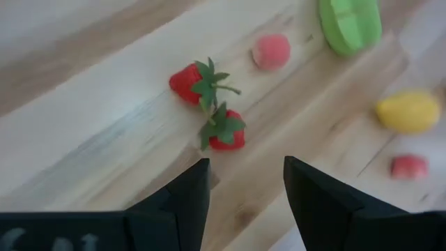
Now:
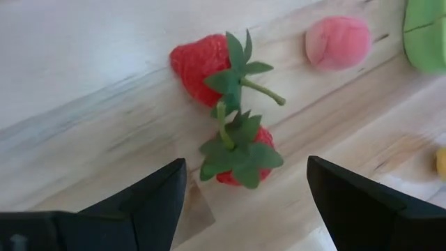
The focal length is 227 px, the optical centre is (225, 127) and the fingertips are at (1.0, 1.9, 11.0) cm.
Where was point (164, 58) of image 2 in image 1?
[166, 84]
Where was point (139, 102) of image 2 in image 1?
[156, 113]
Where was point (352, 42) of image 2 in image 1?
[277, 50]
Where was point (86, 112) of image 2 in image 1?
[126, 125]
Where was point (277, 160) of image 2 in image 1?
[242, 125]
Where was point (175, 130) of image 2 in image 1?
[181, 126]
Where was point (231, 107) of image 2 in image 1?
[209, 101]
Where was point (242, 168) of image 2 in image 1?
[223, 134]
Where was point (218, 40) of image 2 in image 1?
[193, 66]
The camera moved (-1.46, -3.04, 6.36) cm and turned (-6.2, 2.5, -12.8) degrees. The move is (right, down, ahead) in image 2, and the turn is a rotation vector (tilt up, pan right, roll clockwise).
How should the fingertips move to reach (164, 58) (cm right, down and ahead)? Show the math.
In image 1: (166, 84)
Lens distortion: small
Corrected for the turn = (166, 84) rotated by (6.2, -2.5, 12.8) degrees = (168, 44)
Disparity in y = 44 - 58 = -14 px
Pixels from centre = 44 - 127 = -83 px
Depth = (focal length * move down - pixels from centre * move ahead) / disparity = (227 * (-3.04) - (-83) * 6.36) / (-14) = (-690.08 - (-527.88)) / (-14) = -162.2 / (-14) = 11.6 cm
Right of the camera = (x - centre x) * depth / focal length = (164 - 225) * 11.6 / 227 = -3.1 cm
Down from the camera = (y - centre y) * depth / focal length = (58 - 127) * 11.6 / 227 = -3.5 cm
From the fingertips = (right, down, depth) - fingertips = (-3.1, -3.5, 11.6) - (1.0, 1.9, 11.0) = (-4.1, -5.4, 0.6) cm
Between the fingers? no
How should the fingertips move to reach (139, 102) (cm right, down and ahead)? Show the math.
In image 1: (156, 113)
Lens distortion: small
Corrected for the turn = (156, 113) rotated by (6.2, -2.5, 12.8) degrees = (152, 71)
Disparity in y = 71 - 102 = -31 px
Pixels from centre = 71 - 127 = -56 px
Depth = (focal length * move down - pixels from centre * move ahead) / disparity = (227 * (-3.04) - (-56) * 6.36) / (-31) = (-690.08 - (-356.16)) / (-31) = -333.92 / (-31) = 10.8 cm
Right of the camera = (x - centre x) * depth / focal length = (139 - 225) * 10.8 / 227 = -4.1 cm
Down from the camera = (y - centre y) * depth / focal length = (102 - 127) * 10.8 / 227 = -1.2 cm
From the fingertips = (right, down, depth) - fingertips = (-4.1, -1.2, 10.8) - (1.0, 1.9, 11.0) = (-5.1, -3.1, -0.2) cm
Between the fingers? no
